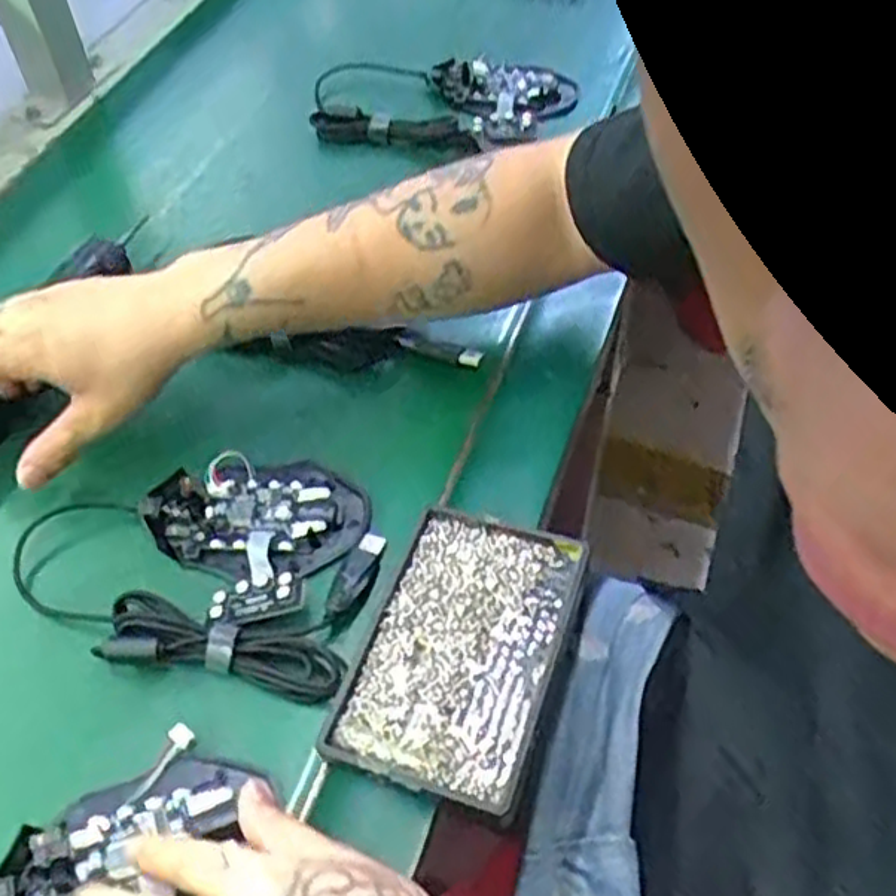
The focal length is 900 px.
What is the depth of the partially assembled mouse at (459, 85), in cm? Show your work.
Edge pixels: (315, 105), (576, 105)
Real size ≈ 21.2 cm
Size in pixels = 576 − 315 = 261 px
Distance = focal length × real size ÷ size in pixels = 900 × 21.2 ÷ 261 = 73.1 cm
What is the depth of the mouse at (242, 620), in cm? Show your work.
Edge pixels: (25, 528), (365, 602)
Real size ≈ 18.2 cm
Size in pixels = √((365 − 25)² + (602 − 528)²) = 348 px
Distance = focal length × real size ÷ size in pixels = 900 × 18.2 ÷ 348 = 47.1 cm
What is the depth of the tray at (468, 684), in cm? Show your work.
Edge pixels: (501, 523), (410, 790)
Real size ≈ 13.5 cm
Size in pixels = √((501 − 410)² + (790 − 523)²) = 282 px
Distance = focal length × real size ÷ size in pixels = 900 × 13.5 ÷ 282 = 43.1 cm
